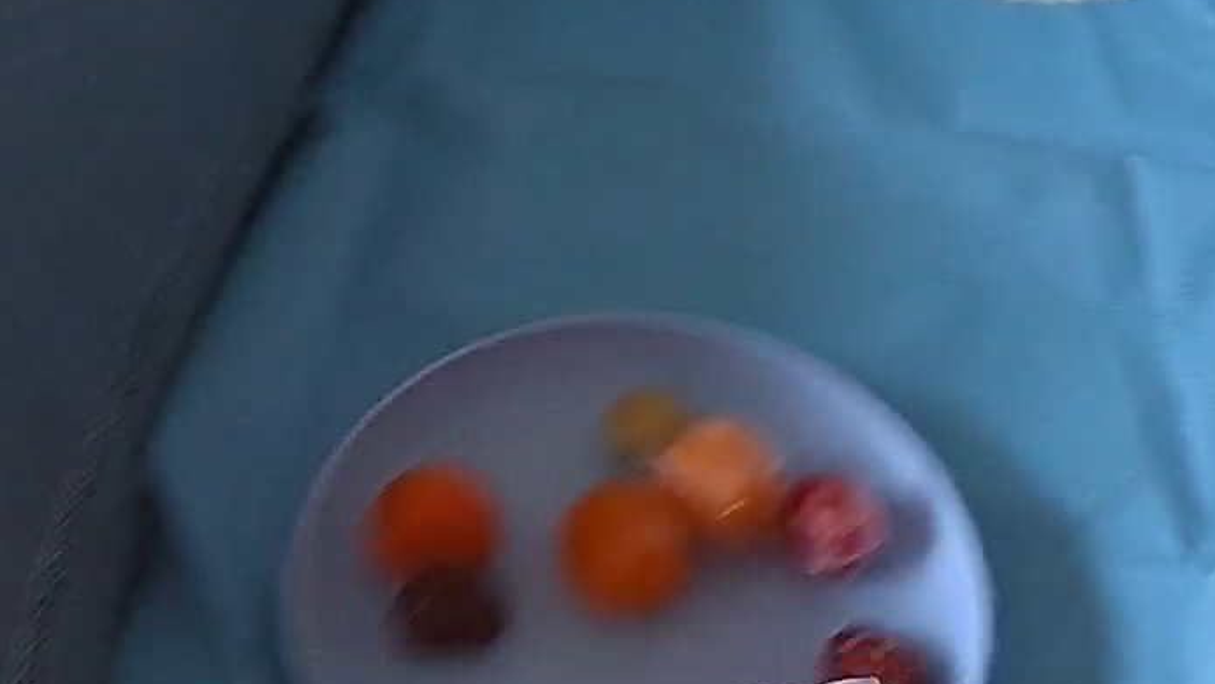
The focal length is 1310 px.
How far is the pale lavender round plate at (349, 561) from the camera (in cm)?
38.6
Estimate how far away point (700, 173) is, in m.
0.508
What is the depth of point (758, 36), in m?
0.567
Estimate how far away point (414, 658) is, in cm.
35.0
